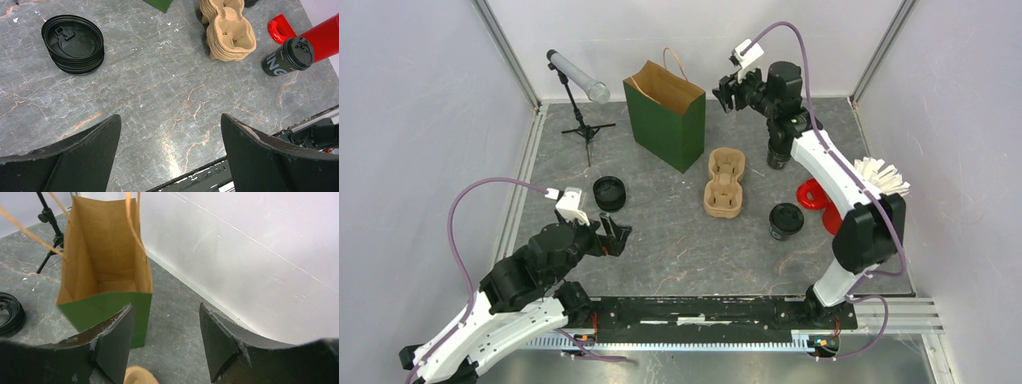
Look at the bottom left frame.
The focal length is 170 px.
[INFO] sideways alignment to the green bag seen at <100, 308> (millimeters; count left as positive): 87
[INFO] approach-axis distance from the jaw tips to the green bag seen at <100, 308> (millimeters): 39
